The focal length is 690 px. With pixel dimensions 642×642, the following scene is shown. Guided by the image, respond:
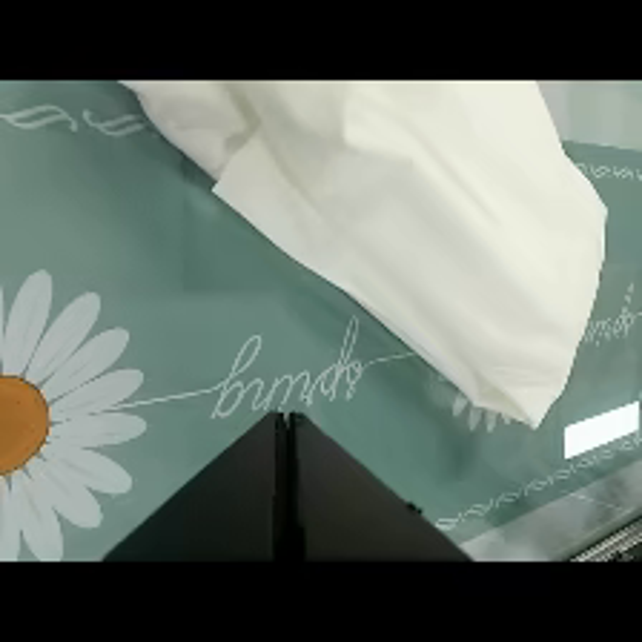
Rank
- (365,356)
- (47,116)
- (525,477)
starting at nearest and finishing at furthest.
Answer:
(47,116) < (365,356) < (525,477)

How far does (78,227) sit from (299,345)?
0.12 metres

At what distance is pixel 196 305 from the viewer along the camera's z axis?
307 millimetres

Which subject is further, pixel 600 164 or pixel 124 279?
pixel 600 164

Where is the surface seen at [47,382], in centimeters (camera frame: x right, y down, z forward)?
(-9.8, 2.0, 26.9)

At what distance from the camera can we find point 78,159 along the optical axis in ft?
0.88

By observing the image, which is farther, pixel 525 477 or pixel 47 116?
pixel 525 477

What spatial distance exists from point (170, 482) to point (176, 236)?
11.0 centimetres

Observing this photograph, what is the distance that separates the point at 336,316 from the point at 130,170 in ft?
0.43

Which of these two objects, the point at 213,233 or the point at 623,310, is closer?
the point at 213,233

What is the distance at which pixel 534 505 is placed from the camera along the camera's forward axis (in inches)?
19.73

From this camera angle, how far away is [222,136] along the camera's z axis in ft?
0.97

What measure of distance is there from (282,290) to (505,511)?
0.829 feet

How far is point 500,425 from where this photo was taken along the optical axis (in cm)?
46.4

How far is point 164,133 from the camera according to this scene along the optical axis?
288 millimetres

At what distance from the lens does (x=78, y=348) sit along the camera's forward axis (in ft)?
0.90

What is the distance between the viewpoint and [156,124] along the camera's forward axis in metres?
0.29

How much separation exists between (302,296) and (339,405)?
6.5 centimetres

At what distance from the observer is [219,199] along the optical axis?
309 mm

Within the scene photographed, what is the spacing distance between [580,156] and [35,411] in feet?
1.35

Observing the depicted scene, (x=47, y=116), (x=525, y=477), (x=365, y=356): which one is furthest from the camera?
(x=525, y=477)

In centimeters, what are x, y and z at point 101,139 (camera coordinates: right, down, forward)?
(-7.8, -7.7, 27.3)

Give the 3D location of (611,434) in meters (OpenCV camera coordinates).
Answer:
(0.258, 0.085, 0.568)
